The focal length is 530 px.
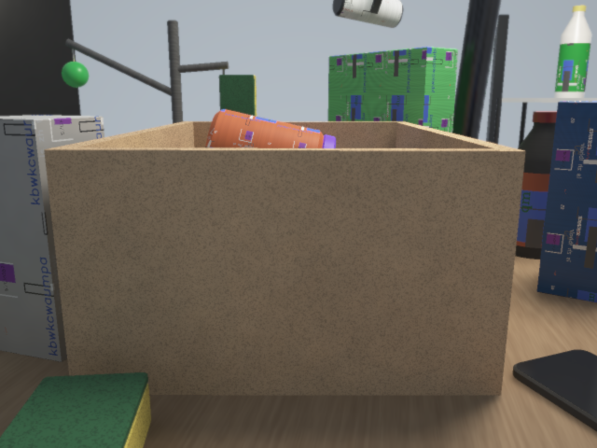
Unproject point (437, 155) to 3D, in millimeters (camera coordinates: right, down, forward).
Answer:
(87, -43, 328)

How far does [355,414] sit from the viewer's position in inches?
13.58

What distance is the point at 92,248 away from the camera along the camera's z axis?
34.5 centimetres

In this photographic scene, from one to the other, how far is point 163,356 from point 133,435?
0.254ft

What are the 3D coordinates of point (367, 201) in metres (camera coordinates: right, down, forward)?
(0.044, -0.015, 0.335)

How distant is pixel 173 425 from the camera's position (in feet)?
1.099

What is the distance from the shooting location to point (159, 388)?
368 millimetres

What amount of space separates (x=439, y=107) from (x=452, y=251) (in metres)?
0.427

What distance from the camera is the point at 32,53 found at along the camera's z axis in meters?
1.657

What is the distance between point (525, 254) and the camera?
67.9cm

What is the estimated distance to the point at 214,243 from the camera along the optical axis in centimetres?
34.3

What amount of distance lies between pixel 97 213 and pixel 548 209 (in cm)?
43.5

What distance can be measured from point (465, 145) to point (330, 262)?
0.149 meters

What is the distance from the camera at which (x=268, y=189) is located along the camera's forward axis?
1.097 feet

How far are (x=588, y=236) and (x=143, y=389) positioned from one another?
44.4cm

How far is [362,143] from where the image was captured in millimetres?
709

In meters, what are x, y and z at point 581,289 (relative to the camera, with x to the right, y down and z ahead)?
(0.291, 0.067, 0.537)
